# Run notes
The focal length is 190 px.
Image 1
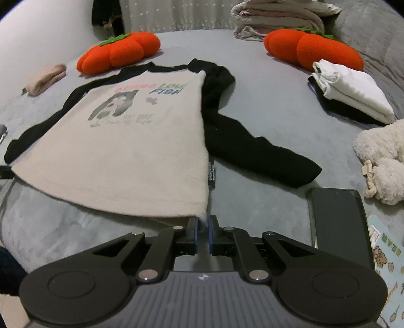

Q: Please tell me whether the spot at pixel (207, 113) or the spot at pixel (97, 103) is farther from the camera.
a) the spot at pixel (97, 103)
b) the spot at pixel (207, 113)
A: a)
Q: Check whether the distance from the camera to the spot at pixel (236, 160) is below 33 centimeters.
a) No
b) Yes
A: b)
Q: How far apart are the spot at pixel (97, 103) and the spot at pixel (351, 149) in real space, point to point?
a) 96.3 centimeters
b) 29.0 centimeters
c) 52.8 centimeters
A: c)
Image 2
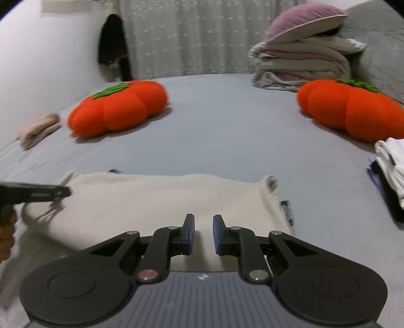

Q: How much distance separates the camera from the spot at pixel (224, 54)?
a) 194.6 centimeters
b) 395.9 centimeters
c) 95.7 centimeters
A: a)
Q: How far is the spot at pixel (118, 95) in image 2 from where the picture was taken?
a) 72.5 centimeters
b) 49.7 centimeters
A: b)
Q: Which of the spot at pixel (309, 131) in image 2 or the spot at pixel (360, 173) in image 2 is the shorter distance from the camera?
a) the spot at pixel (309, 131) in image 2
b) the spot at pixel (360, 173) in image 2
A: b)
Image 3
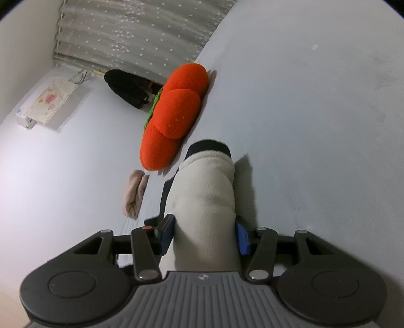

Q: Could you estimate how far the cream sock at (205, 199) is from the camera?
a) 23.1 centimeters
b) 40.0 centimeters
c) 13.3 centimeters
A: c)
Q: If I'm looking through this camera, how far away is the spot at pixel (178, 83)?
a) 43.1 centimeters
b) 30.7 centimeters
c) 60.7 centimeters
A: a)
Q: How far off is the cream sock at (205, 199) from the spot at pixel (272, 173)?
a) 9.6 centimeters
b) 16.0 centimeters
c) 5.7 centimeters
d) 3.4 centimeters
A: c)
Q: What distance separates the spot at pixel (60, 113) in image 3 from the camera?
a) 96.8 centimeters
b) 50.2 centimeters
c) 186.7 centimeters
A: c)
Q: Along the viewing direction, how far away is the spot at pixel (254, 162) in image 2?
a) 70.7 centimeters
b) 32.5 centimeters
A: b)
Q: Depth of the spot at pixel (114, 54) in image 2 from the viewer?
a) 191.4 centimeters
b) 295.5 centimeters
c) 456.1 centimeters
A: a)
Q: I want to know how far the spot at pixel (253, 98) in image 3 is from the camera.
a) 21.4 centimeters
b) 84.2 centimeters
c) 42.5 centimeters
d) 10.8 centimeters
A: a)
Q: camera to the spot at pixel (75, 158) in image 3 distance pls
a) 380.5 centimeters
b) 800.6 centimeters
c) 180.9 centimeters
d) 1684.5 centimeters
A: c)
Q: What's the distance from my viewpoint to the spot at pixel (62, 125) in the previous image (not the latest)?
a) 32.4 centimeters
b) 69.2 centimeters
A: b)
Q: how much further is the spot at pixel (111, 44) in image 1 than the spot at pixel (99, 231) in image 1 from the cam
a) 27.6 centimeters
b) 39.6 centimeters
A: b)
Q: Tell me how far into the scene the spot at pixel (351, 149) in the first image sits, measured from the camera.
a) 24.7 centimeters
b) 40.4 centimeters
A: a)
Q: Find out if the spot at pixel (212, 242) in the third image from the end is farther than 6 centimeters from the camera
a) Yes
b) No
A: a)
